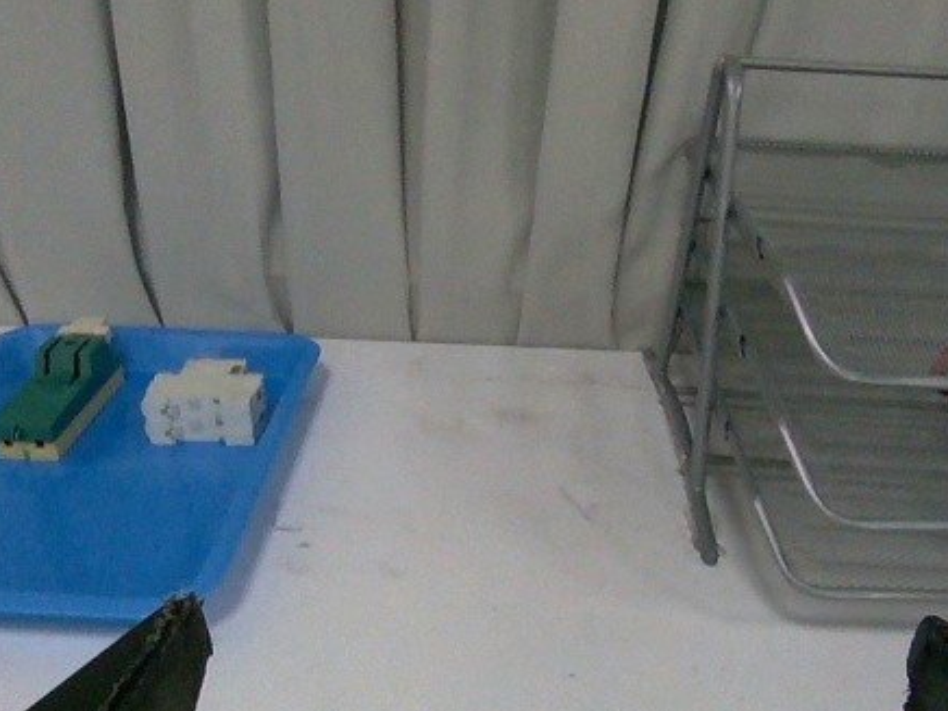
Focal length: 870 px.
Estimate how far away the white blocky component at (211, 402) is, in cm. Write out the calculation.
True span ≈ 8.2 cm
Edges: (142, 402), (266, 402)
Apparent span = 266 − 142 = 124 px
Depth = focal length × true span / apparent span = 870 × 8.2 / 124 = 57.5 cm
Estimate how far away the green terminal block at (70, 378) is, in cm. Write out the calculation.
True span ≈ 11.5 cm
Edges: (6, 457), (109, 331)
Apparent span = √((109 − 6)² + (457 − 331)²) = 163 px
Depth = focal length × true span / apparent span = 870 × 11.5 / 163 = 61.4 cm
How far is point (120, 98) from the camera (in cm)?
65.1
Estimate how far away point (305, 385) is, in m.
0.640
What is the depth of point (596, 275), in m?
0.706
